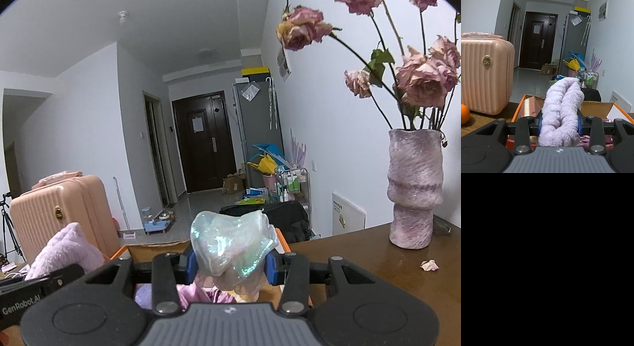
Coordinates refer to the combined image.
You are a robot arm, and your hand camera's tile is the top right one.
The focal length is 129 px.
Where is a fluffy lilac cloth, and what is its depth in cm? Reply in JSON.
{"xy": [562, 107], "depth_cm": 12.6}
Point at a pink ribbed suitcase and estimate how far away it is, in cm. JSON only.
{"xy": [473, 75], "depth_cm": 31.1}
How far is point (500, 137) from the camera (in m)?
0.07
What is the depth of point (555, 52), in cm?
468.7
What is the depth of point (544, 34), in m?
4.47
